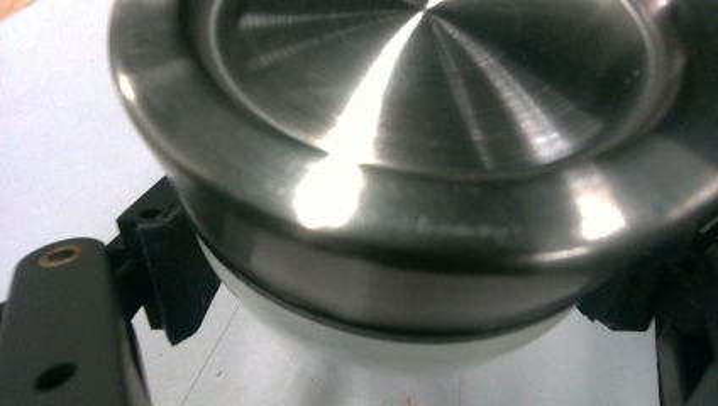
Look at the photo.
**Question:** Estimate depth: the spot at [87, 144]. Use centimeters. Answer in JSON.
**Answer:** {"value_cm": 23.7}

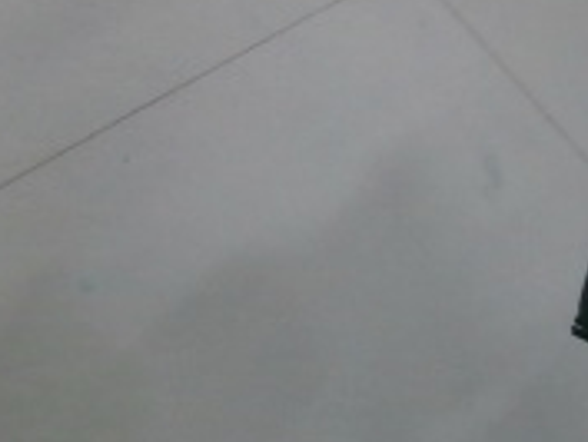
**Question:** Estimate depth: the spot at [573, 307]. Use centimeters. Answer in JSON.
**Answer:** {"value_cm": 13.8}

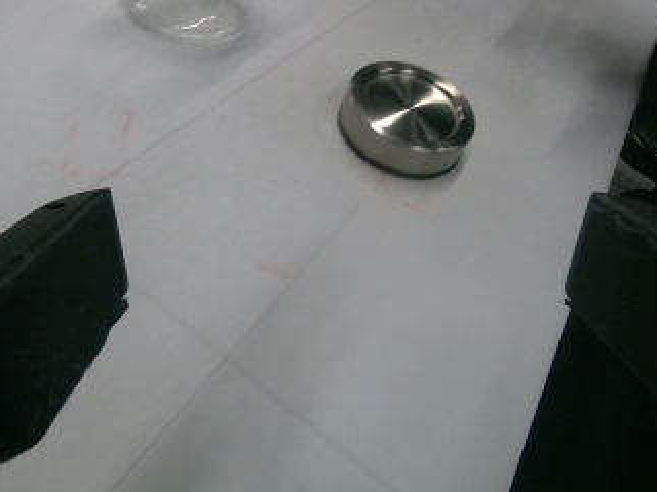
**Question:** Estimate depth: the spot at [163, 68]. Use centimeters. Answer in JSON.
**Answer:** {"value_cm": 23.6}

